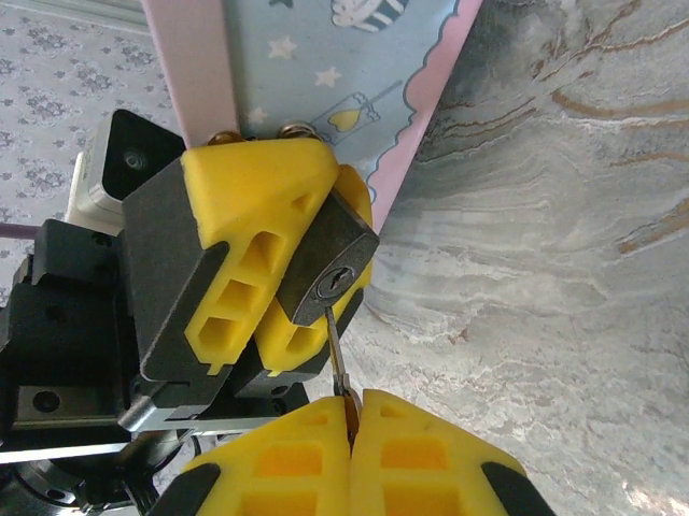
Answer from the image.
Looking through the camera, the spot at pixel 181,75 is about 91mm away.
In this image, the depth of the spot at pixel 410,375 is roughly 191mm.
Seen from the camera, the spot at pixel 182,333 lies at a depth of 100mm.
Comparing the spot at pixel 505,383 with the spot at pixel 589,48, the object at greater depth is the spot at pixel 505,383.
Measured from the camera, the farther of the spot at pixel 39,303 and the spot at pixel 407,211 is the spot at pixel 407,211.
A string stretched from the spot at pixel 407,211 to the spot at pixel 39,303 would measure 139mm.
